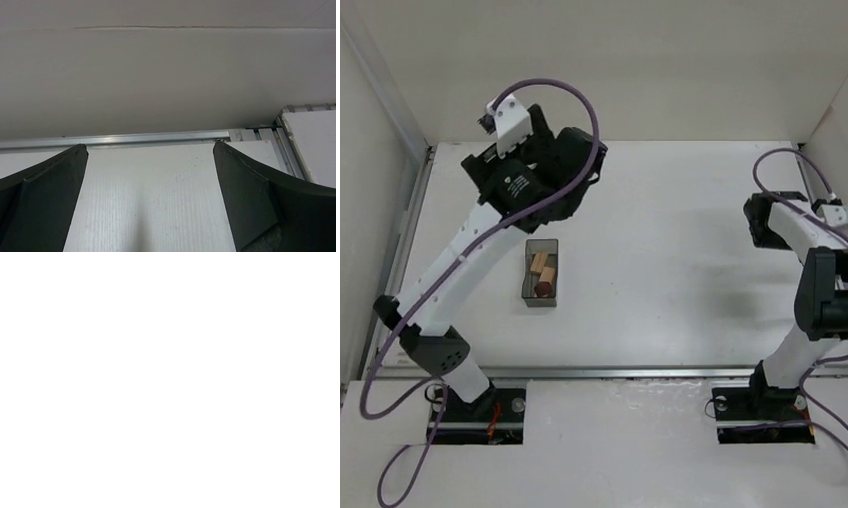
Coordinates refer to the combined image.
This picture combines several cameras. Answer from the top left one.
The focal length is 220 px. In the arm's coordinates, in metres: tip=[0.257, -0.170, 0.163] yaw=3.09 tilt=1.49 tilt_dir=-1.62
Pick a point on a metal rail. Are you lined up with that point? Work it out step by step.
Metal rail: pixel (146, 139)
Spot straight below the gripper: (157, 203)
Gap right in the image ≈ -0.016 m
Gap up in the image ≈ 0.095 m
Image right, in the arm's axes = (cos(yaw), sin(yaw)) = (cos(3.09), sin(3.09)) = (-0.999, 0.052)
Image up, in the arm's axes = (-sin(yaw), cos(yaw)) = (-0.052, -0.999)
Move = gap right × image right + gap up × image up = -0.016 × (-0.999, 0.052) + 0.095 × (-0.052, -0.999) = (0.011, -0.096) m
Target = tip + move = (0.257, -0.170) + (0.011, -0.096) = (0.268, -0.266) m
Length of the move = √(0.011² + (-0.096)²) = 0.097 m
Lined up (within 0.02 m)? 0.097 ≥ 0.02, so no
